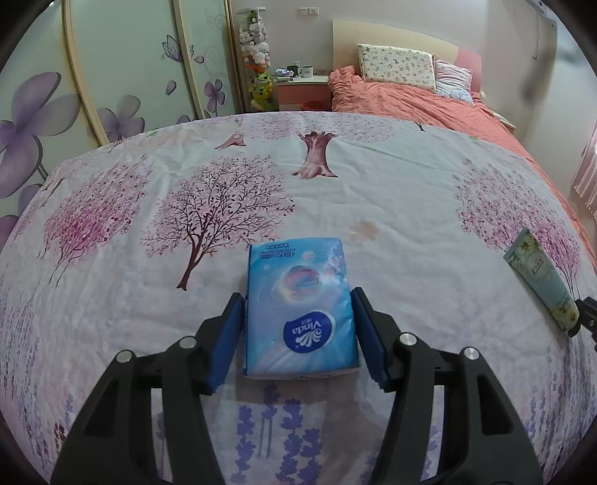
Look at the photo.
* **the blue Vinda tissue pack_width:** 2 in
* **spatial distance the blue Vinda tissue pack near (x=300, y=309) to the floral bed sheet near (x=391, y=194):** 5 in
* **which nearer the blue Vinda tissue pack or the nightstand:** the blue Vinda tissue pack
* **the floral bed sheet depth estimate:** 7 in
